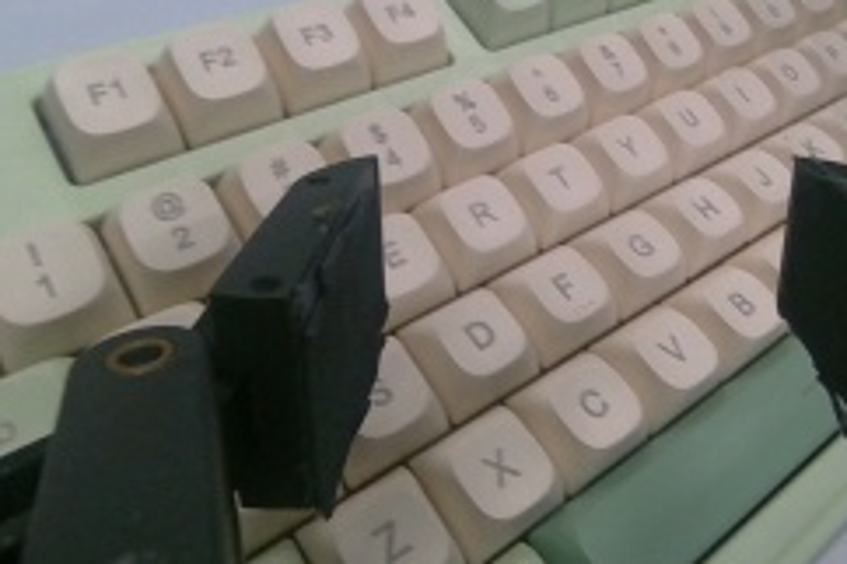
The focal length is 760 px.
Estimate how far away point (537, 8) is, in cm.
16.8
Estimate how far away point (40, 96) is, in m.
0.13
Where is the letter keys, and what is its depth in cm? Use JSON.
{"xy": [589, 285], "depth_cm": 13.3}
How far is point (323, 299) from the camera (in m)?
0.07
